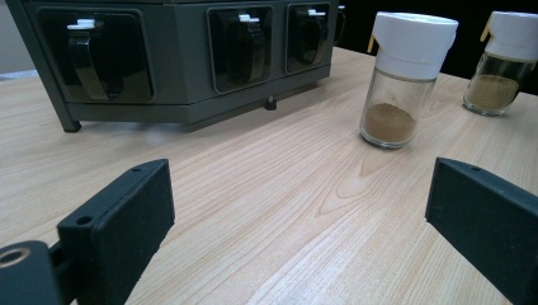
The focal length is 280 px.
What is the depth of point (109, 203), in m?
0.066
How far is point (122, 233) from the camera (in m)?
0.066
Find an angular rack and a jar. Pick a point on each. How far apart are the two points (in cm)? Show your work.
Angular rack: at (184, 95), depth ≈ 26.6 cm
Jar: at (407, 79), depth ≈ 23.9 cm
Gap across the image ≈ 20.3 cm
Depth gap = 26.6 - 23.9 = 2.7 cm
Total distance = sqrt(gap across the image^2 + depth gap^2) = sqrt(20.3^2 + 2.7^2) = 20.5 cm
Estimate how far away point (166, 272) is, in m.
0.168
